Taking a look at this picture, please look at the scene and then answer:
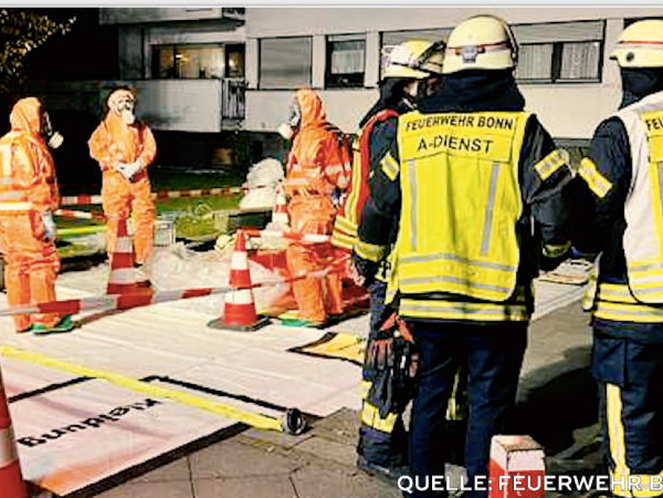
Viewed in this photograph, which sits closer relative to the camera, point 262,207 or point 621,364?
point 621,364

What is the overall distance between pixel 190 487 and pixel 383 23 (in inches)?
742

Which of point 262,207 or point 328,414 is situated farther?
point 262,207

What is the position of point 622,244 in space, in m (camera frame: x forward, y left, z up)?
(3.70, -1.22, 0.02)

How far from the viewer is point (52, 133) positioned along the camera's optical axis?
24.7 ft

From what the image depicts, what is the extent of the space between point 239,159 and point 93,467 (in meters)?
22.1

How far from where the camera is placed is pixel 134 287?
8222mm

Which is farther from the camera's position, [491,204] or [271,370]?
[271,370]

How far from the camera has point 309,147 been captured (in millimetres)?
7408

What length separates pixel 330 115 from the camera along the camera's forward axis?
22.9m

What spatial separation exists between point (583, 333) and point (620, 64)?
4.01 m

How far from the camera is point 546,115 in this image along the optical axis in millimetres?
19570

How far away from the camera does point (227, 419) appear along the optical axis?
202 inches

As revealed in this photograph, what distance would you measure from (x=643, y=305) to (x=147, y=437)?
8.98ft

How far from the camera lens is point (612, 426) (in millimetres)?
3779

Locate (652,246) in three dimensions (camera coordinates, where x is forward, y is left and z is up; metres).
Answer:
(3.64, -1.33, 0.01)

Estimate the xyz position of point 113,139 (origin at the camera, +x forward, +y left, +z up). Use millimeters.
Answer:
(8979, 2256, 1125)

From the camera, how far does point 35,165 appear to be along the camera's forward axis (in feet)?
22.6

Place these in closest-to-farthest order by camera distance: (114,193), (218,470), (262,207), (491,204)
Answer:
(491,204) < (218,470) < (114,193) < (262,207)

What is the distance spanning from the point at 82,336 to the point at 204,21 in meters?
21.0

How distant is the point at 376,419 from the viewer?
168 inches

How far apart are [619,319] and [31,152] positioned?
194 inches

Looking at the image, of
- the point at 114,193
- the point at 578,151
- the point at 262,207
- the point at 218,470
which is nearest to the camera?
the point at 218,470
